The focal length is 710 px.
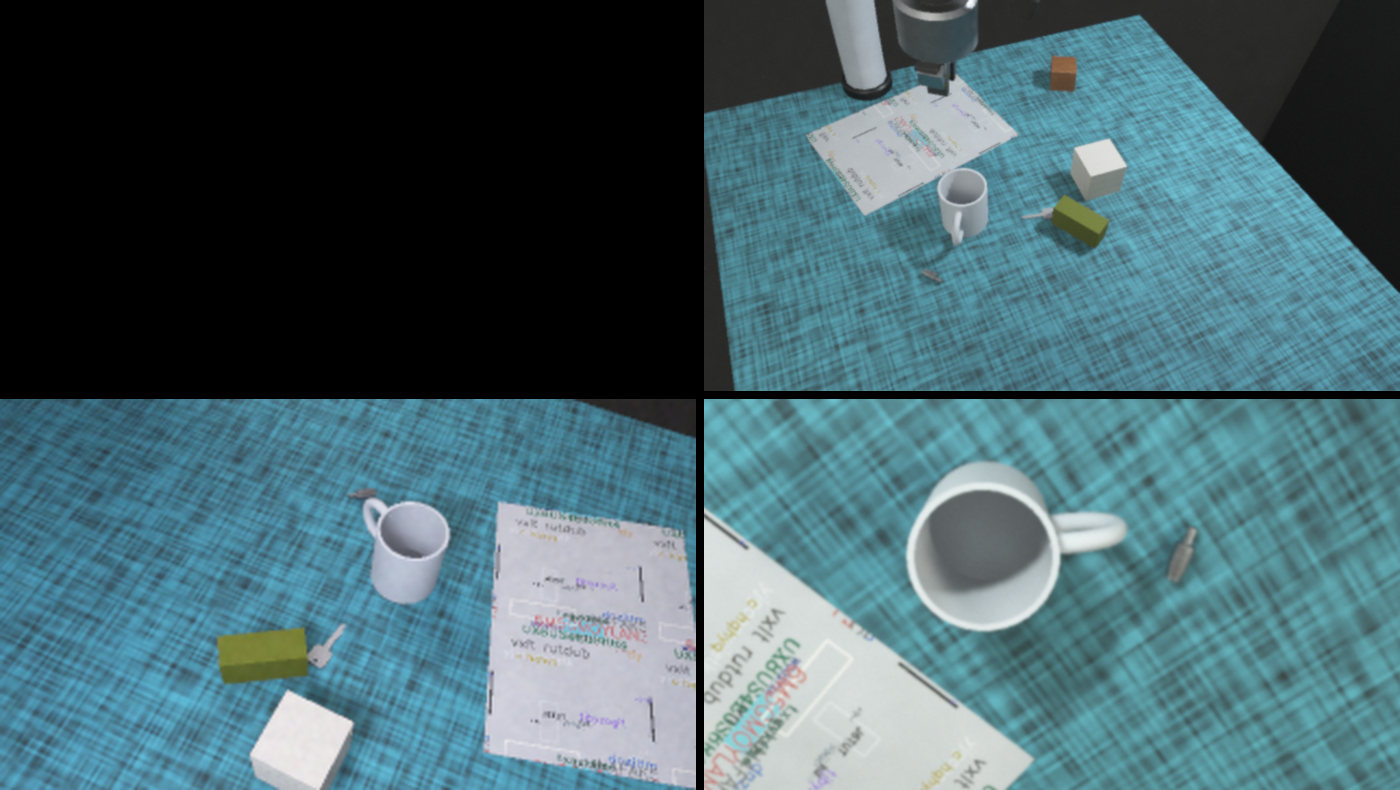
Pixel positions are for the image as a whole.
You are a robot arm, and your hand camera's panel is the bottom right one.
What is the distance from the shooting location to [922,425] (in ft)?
1.242

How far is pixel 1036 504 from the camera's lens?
317mm

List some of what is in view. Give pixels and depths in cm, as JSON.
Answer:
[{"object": "plug", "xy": [1181, 555], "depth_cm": 39.9}, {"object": "mug", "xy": [994, 546], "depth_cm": 39.7}]

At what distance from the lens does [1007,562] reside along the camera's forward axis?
15.78 inches

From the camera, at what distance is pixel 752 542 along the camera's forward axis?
391mm

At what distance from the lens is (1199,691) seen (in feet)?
1.437

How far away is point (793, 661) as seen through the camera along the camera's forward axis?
1.356 feet

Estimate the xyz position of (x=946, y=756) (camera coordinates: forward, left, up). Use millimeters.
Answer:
(439, 66, -101)

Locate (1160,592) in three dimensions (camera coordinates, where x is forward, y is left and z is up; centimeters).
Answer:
(41.7, -6.3, 0.1)

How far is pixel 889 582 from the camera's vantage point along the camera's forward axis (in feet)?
1.323

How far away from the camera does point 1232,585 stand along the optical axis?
41.9 centimetres
